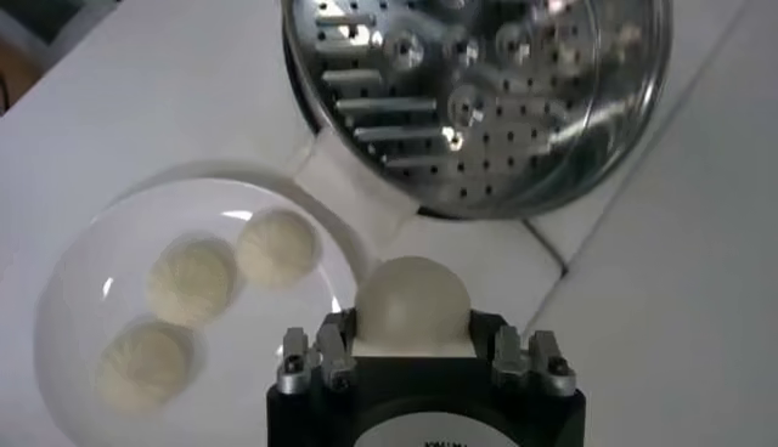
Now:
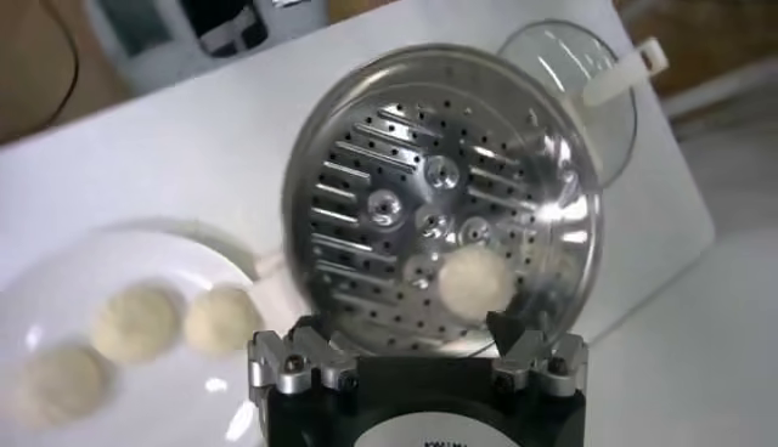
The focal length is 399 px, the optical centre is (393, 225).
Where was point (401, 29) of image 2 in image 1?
out of view
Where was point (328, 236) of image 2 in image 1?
[356, 100]
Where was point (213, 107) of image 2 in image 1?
[163, 26]
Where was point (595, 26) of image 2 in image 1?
out of view
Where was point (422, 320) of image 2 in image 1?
[486, 159]
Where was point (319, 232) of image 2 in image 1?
[344, 99]
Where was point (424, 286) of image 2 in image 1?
[479, 117]
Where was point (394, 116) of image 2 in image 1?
out of view
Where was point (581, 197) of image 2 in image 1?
out of view
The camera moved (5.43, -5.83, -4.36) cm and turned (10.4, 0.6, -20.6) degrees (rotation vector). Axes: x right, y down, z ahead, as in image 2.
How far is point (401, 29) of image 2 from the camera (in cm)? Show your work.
In image 1: out of view, so can't triangulate
Estimated depth ≈ 58.1 cm
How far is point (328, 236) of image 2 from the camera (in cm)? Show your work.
In image 1: (356, 100)
Lens distortion: small
With the camera's turn undone = (356, 100) rotated by (-10.4, -0.6, 20.6) degrees = (385, 169)
Shift in y = 169 - 236 = -67 px
Pixels from centre = 169 - 225 = -56 px
Depth = (focal length × move down - pixels from centre × move ahead) / shift = (399 × (-5.83) - (-56) × (-4.36)) / (-67) = (-2326.17 - 244.16) / (-67) = -2570.33 / (-67) = 38.4 cm
